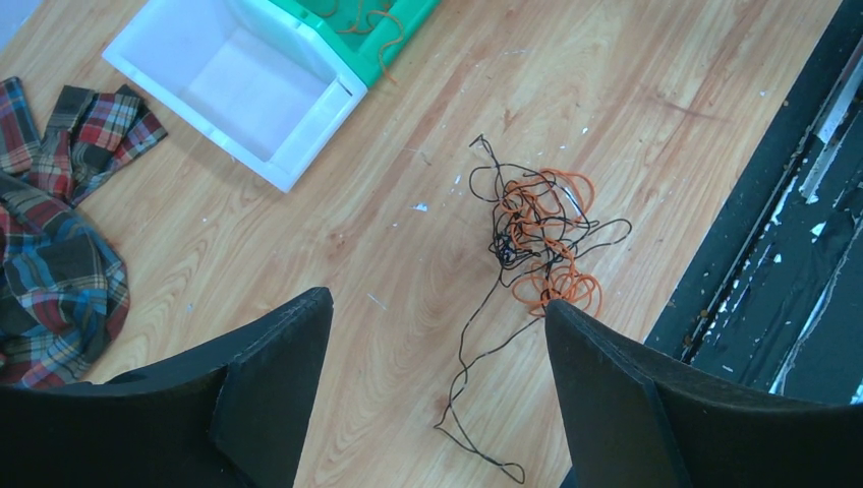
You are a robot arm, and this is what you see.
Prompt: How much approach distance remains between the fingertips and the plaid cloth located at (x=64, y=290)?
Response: 13.2 cm from the fingertips.

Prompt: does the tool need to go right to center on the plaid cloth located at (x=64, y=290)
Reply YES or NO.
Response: NO.

